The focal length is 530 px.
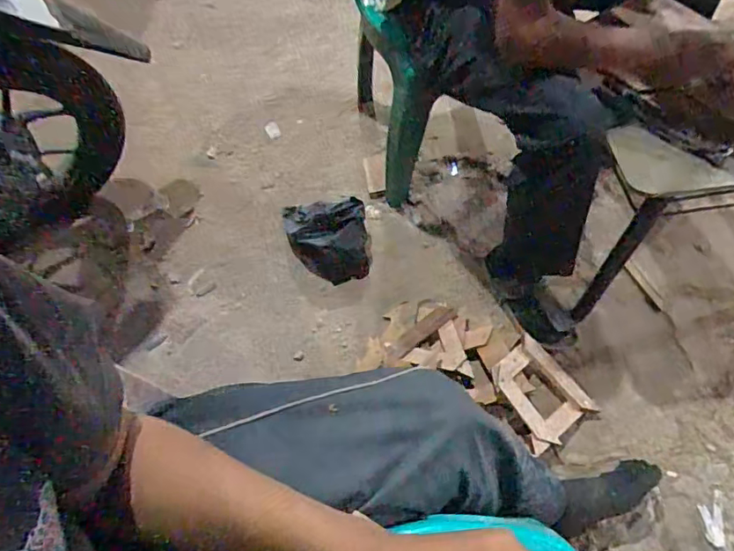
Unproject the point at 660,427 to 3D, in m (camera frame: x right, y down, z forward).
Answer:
(0.552, 0.286, 1.004)

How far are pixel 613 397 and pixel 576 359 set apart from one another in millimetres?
96

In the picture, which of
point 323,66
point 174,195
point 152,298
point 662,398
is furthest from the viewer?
point 323,66

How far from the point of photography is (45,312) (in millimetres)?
1069

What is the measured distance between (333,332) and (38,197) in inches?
27.67

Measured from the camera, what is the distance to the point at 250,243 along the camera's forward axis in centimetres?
124.3

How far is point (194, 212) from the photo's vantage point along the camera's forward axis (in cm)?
129.6

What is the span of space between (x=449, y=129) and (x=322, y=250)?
46.3cm

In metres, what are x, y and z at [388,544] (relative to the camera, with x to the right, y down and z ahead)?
(0.014, 0.169, 0.335)

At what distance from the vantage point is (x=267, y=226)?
1262mm

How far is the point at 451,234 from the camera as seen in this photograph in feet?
4.065

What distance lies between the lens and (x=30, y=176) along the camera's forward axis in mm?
1111

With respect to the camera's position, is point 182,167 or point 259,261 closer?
point 259,261

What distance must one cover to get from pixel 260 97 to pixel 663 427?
1.276 meters

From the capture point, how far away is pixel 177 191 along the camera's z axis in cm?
131.1

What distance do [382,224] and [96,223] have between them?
0.660 meters

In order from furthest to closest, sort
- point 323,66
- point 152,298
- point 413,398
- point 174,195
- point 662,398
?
point 323,66 → point 174,195 → point 152,298 → point 662,398 → point 413,398

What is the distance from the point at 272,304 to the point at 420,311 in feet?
1.053

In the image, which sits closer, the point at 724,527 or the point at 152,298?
the point at 724,527

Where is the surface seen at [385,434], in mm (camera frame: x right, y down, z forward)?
(18, 151, 506)

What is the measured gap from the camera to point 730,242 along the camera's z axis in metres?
1.171

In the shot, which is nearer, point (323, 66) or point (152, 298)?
point (152, 298)

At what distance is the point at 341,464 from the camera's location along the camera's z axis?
488mm
